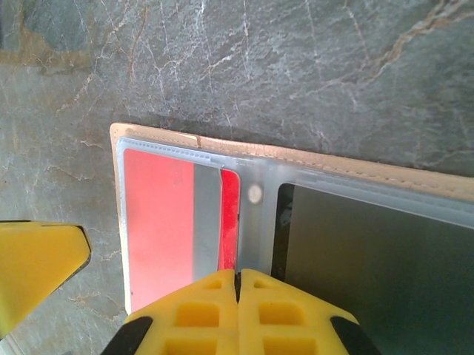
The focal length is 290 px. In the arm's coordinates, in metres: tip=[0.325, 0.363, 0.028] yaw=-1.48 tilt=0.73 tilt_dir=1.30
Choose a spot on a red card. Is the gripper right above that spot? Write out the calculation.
Red card: pixel (157, 222)
Spot straight below the gripper: (256, 272)
Offset right in the image ≈ -0.050 m
Offset up in the image ≈ 0.008 m
Image right, in the arm's axes = (cos(yaw), sin(yaw)) = (cos(-1.48), sin(-1.48)) = (0.091, -0.996)
Image up, in the arm's axes = (-sin(yaw), cos(yaw)) = (0.996, 0.091)
Move = offset right × image right + offset up × image up = -0.050 × (0.091, -0.996) + 0.008 × (0.996, 0.091) = (0.003, 0.051) m
Target = tip + move = (0.325, 0.363) + (0.003, 0.051) = (0.328, 0.414) m
Length of the move = √(0.003² + 0.051²) = 0.051 m
Lined up (within 0.02 m)? 0.051 ≥ 0.02, so no
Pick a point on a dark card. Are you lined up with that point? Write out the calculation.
Dark card: pixel (370, 259)
Spot straight below the gripper: (256, 272)
Offset right in the image ≈ 0.037 m
Offset up in the image ≈ 0.019 m
Image right, in the arm's axes = (cos(yaw), sin(yaw)) = (cos(-1.48), sin(-1.48)) = (0.091, -0.996)
Image up, in the arm's axes = (-sin(yaw), cos(yaw)) = (0.996, 0.091)
Move = offset right × image right + offset up × image up = 0.037 × (0.091, -0.996) + 0.019 × (0.996, 0.091) = (0.022, -0.035) m
Target = tip + move = (0.325, 0.363) + (0.022, -0.035) = (0.347, 0.328) m
Length of the move = √(0.022² + (-0.035)²) = 0.041 m
Lined up (within 0.02 m)? 0.041 ≥ 0.02, so no
